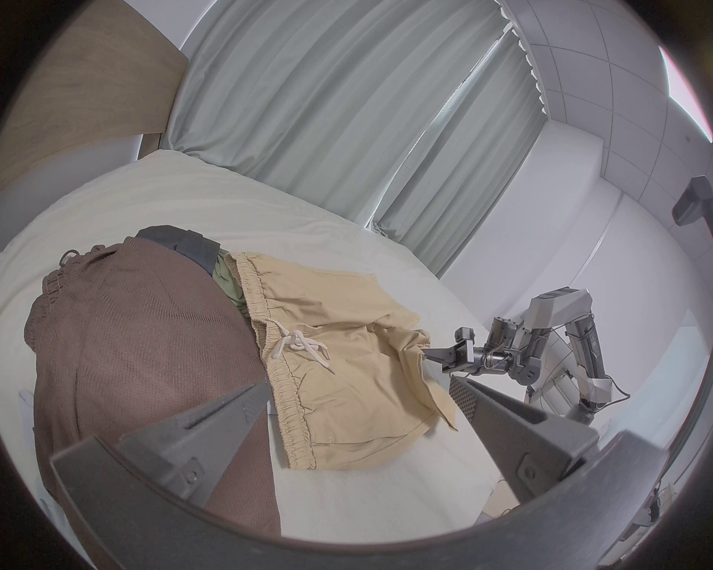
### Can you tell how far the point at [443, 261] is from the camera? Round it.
about 214 centimeters

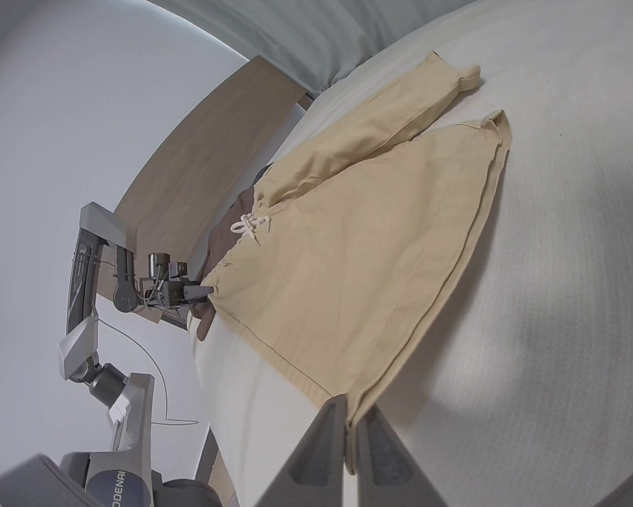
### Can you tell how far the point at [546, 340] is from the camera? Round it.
about 6 centimeters

